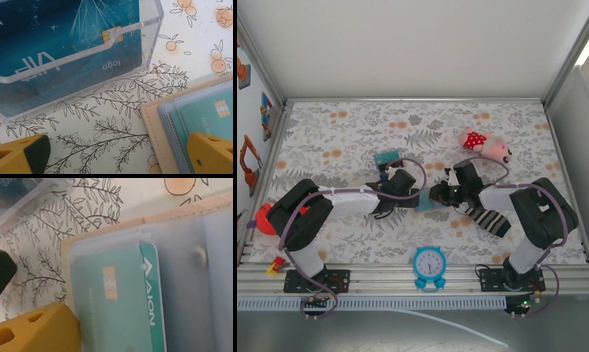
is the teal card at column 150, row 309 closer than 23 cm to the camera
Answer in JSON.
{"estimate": true}
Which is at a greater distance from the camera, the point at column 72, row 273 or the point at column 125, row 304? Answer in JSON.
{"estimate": "point at column 72, row 273"}
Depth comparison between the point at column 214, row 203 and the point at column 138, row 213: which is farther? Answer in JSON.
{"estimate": "point at column 138, row 213"}
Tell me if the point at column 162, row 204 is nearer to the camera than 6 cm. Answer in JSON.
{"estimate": false}
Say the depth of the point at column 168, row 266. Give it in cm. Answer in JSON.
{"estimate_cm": 10.2}
